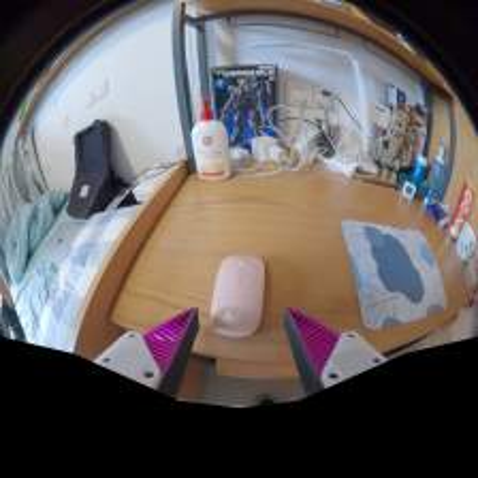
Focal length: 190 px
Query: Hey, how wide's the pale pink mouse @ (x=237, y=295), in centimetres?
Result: about 5.8 centimetres
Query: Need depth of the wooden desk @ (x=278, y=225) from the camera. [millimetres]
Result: about 323 millimetres
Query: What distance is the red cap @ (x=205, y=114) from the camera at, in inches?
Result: about 13.0 inches
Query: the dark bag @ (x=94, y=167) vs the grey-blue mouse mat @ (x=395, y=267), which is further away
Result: the dark bag
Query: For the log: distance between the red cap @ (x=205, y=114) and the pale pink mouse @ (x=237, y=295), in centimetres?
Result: about 36.1 centimetres
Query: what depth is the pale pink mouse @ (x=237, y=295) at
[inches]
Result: about 8.3 inches
